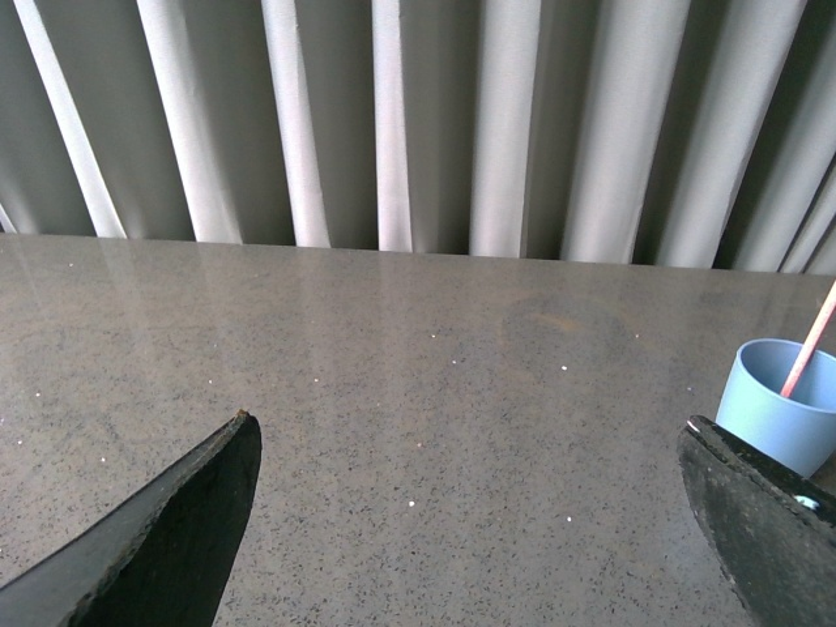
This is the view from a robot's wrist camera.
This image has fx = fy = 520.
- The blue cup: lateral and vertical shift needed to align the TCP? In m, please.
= right by 0.233 and down by 0.157
